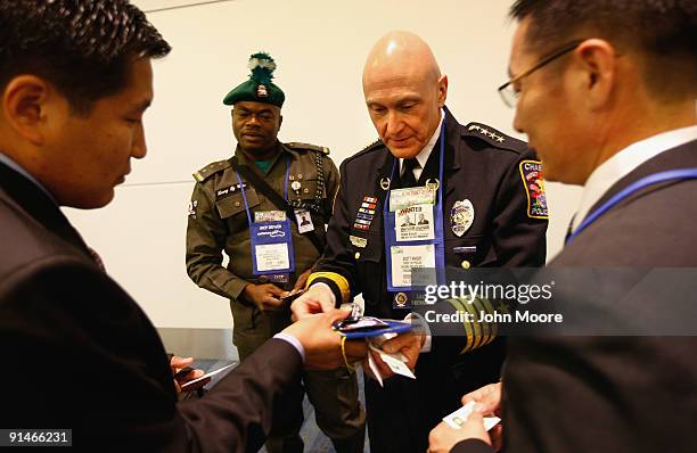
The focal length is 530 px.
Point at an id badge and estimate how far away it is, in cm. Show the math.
Location: (271, 248)
Edge pixels: (269, 222), (275, 273)
Size in the image = sqrt((275 - 269)^2 + (273 - 222)^2) = 51 px
Physical size: about 13.2 cm
Distance = focal length * physical size / size in the image = 530 * 13.2 / 51 = 137.2 cm
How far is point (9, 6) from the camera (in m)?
0.508
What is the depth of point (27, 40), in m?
0.514
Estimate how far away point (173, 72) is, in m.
1.901
